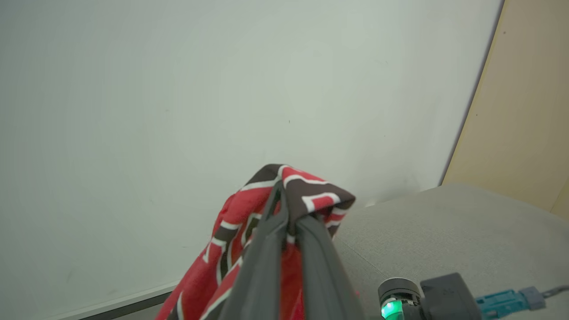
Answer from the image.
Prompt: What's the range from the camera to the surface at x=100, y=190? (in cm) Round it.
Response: 50

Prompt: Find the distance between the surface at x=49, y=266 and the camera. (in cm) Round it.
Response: 49

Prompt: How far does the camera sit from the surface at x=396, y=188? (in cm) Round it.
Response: 127

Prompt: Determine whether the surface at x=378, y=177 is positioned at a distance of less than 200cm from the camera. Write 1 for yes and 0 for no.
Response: 1

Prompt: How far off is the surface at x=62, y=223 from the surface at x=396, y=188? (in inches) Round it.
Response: 56

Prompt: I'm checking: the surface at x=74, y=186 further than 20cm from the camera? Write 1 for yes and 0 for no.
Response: 1

